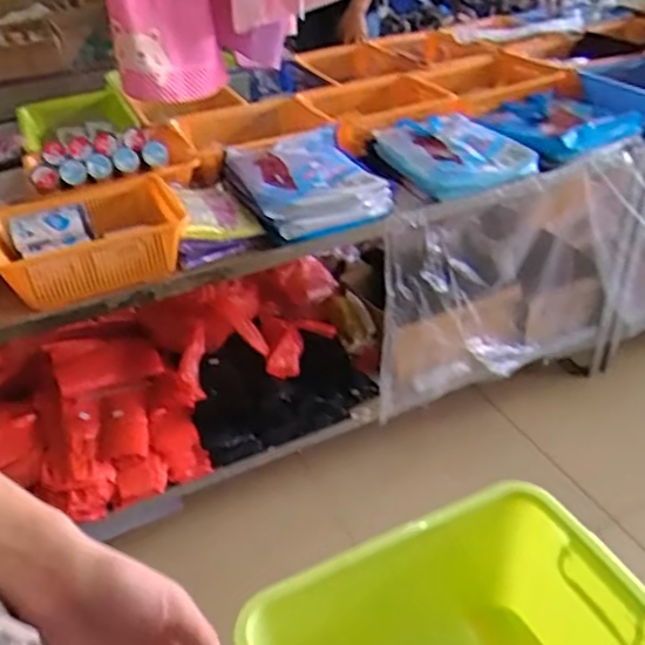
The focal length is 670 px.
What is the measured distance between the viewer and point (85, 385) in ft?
5.70

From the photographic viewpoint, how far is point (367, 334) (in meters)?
1.93

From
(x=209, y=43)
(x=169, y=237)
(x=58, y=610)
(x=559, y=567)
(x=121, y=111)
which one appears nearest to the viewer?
(x=58, y=610)

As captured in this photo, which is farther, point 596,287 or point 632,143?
point 596,287

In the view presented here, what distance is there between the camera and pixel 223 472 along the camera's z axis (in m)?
1.73

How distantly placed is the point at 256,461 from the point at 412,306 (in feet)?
1.87

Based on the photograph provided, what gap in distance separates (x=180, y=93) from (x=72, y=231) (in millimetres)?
447

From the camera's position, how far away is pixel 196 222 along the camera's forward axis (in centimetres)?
140.8

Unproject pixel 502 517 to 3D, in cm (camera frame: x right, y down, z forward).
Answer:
(28.5, 30.9, 106.7)

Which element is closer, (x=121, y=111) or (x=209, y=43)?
(x=209, y=43)

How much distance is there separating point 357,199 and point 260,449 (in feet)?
2.25

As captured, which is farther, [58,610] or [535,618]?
[535,618]

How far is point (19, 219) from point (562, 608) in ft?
4.05

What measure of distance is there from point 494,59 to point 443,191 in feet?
2.89

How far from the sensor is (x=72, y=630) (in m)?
0.41

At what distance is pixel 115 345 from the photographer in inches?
74.03

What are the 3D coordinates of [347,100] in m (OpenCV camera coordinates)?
(0.078, -0.689, 2.088)

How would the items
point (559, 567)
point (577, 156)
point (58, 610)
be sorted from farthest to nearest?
point (577, 156) → point (559, 567) → point (58, 610)

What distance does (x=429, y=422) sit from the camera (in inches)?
82.40

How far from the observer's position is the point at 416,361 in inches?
77.40

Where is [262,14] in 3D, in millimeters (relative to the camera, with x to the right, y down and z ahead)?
(-143, -730, 1597)

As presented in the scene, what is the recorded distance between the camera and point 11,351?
78.50 inches

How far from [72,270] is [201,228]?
0.27 m
